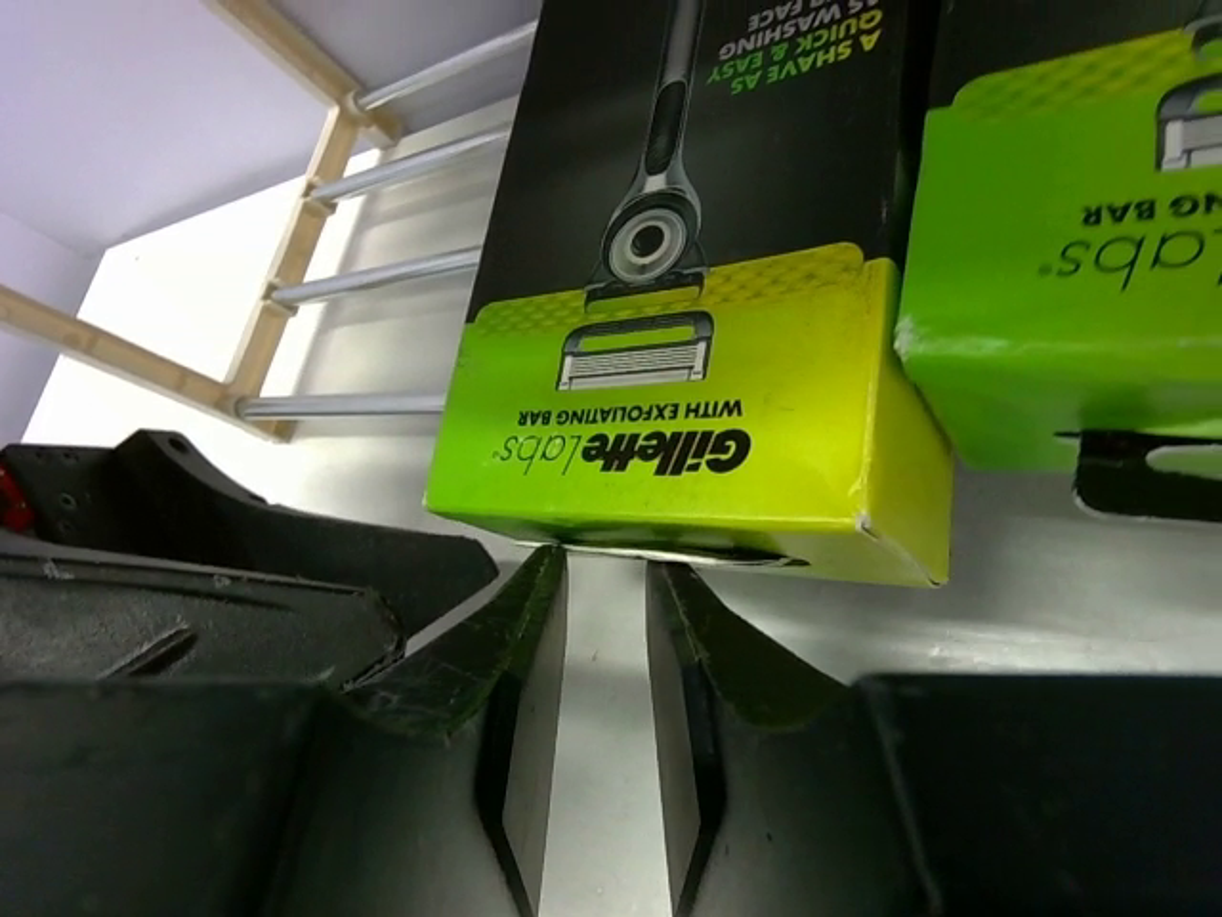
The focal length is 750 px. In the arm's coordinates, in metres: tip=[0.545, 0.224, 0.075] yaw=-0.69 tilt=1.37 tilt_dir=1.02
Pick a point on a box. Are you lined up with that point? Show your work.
Box: at (1062, 310)
Going straight down, the gripper lands at: (592, 550)
Offset right in the picture: about 0.087 m
Offset up in the picture: about 0.014 m
Picture right, in the arm's axes = (cos(yaw), sin(yaw)) = (cos(-0.69), sin(-0.69)) = (0.771, -0.637)
Picture up, in the arm's axes = (-sin(yaw), cos(yaw)) = (0.637, 0.771)
Move = offset right * picture right + offset up * picture up = 0.087 * (0.771, -0.637) + 0.014 * (0.637, 0.771) = (0.076, -0.045) m
New position = tip + move = (0.545, 0.224) + (0.076, -0.045) = (0.621, 0.179) m
Distance to move = sqrt(0.076^2 + (-0.045)^2) = 0.088 m
Lined up (within 0.02 m)? 0.088 >= 0.02, so no
